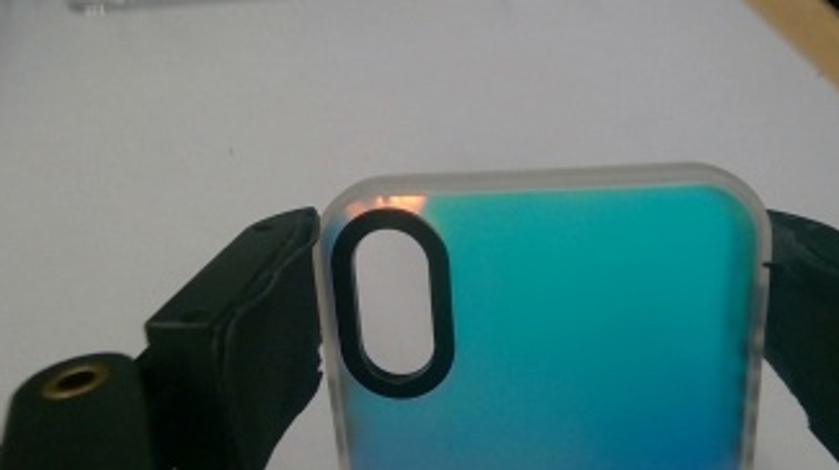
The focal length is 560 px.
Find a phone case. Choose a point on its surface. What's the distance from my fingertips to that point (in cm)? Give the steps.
Where the fingertips would meet: pixel (526, 238), depth ~ 11.2 cm
Phone case: pixel (576, 406), depth ~ 8.5 cm
Ahead = object depth - fingertip depth = 8.5 - 11.2 = -2.7 cm
Right of the fingertips ~ 0.6 cm
Down from the fingertips ~ 2.4 cm
Total distance = sqrt(ahead**2 + right**2 + down**2) = sqrt((-2.7)**2 + 0.6**2 + 2.4**2) = 3.7 cm
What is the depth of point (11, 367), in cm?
17.9
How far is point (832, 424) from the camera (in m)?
0.074
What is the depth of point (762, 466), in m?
0.189
